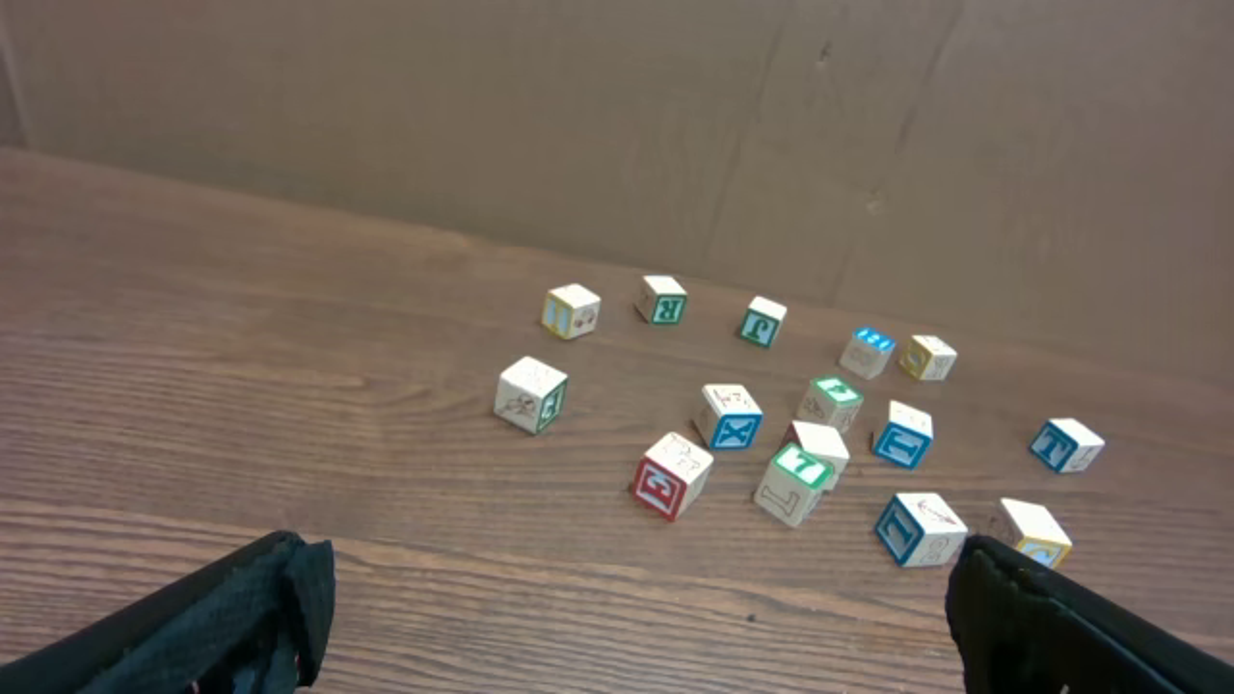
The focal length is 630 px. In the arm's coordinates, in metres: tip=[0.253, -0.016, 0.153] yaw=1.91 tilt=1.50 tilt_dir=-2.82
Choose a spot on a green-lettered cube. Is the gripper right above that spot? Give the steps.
Green-lettered cube: at (833, 401)
Going straight down, the gripper lands: below the picture
Offset right in the picture ≈ 0.183 m
Offset up in the picture ≈ 0.288 m
Picture right, in the arm's axes = (cos(yaw), sin(yaw)) = (cos(1.91), sin(1.91)) = (-0.333, 0.943)
Picture up, in the arm's axes = (-sin(yaw), cos(yaw)) = (-0.943, -0.333)
Move = offset right × picture right + offset up × picture up = 0.183 × (-0.333, 0.943) + 0.288 × (-0.943, -0.333) = (-0.333, 0.077) m
Target = tip + move = (0.253, -0.016) + (-0.333, 0.077) = (-0.080, 0.061) m
Distance to move = √((-0.333)² + 0.077²) = 0.342 m
Lined up (within 0.02 m)? 0.342 ≥ 0.02, so no
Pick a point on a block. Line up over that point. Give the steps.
Block: at (918, 529)
Going straight down, the gripper lands: below the picture
Offset right in the picture ≈ 0.201 m
Offset up in the picture ≈ 0.178 m
Picture right, in the arm's axes = (cos(yaw), sin(yaw)) = (cos(1.91), sin(1.91)) = (-0.333, 0.943)
Picture up, in the arm's axes = (-sin(yaw), cos(yaw)) = (-0.943, -0.333)
Move = offset right × picture right + offset up × picture up = 0.201 × (-0.333, 0.943) + 0.178 × (-0.943, -0.333) = (-0.235, 0.130) m
Target = tip + move = (0.253, -0.016) + (-0.235, 0.130) = (0.018, 0.114) m
Distance to move = √((-0.235)² + 0.130²) = 0.269 m
Lined up before moving (within 0.02 m)? 0.269 ≥ 0.02, so no
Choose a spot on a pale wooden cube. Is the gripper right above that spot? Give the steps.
Pale wooden cube: at (571, 305)
Going straight down, the gripper lands: below the picture
Offset right in the picture ≈ -0.004 m
Offset up in the picture ≈ 0.346 m
Picture right, in the arm's axes = (cos(yaw), sin(yaw)) = (cos(1.91), sin(1.91)) = (-0.333, 0.943)
Picture up, in the arm's axes = (-sin(yaw), cos(yaw)) = (-0.943, -0.333)
Move = offset right × picture right + offset up × picture up = -0.004 × (-0.333, 0.943) + 0.346 × (-0.943, -0.333) = (-0.325, -0.119) m
Target = tip + move = (0.253, -0.016) + (-0.325, -0.119) = (-0.072, -0.135) m
Distance to move = √((-0.325)² + (-0.119)²) = 0.346 m
Lined up (within 0.02 m)? 0.346 ≥ 0.02, so no
